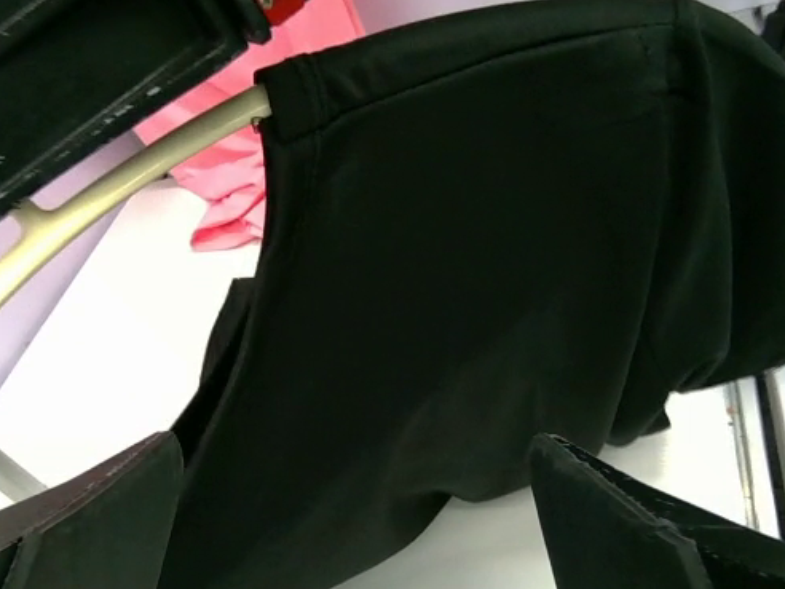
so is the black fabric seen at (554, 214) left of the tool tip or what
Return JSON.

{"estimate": false}

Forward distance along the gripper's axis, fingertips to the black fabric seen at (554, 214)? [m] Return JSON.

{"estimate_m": 0.088}

